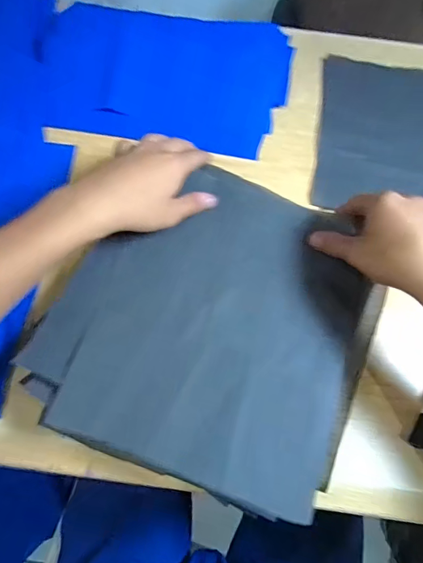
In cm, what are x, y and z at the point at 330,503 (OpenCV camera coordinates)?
(9.4, 17.4, 30.3)

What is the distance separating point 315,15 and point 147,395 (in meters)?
0.772

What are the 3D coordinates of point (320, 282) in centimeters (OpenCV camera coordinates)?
(9.6, 0.1, 33.8)

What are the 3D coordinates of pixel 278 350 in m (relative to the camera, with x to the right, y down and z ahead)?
(0.054, 0.056, 0.311)

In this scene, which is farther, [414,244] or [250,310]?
[250,310]

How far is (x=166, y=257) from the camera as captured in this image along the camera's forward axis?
339mm

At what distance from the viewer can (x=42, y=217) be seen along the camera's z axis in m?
0.277

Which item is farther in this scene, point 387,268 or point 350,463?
point 350,463

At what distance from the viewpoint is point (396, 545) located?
0.849m

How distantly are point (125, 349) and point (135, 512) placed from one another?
0.750 feet

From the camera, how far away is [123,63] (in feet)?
1.602

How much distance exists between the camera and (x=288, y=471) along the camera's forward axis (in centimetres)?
27.6

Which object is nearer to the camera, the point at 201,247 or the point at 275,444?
the point at 275,444

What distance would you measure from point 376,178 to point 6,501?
3.298 feet

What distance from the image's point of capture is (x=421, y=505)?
11.91 inches

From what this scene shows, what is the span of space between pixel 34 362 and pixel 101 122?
0.999 feet

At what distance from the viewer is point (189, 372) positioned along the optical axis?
1.002 ft

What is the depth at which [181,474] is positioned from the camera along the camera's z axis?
0.276 m

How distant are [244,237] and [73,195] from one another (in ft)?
0.489

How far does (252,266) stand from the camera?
0.340 metres

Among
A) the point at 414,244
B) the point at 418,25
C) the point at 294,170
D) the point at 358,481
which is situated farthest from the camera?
the point at 418,25

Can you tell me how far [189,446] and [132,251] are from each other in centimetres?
16.6

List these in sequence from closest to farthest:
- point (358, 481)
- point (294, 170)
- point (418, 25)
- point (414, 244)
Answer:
point (414, 244) < point (358, 481) < point (294, 170) < point (418, 25)
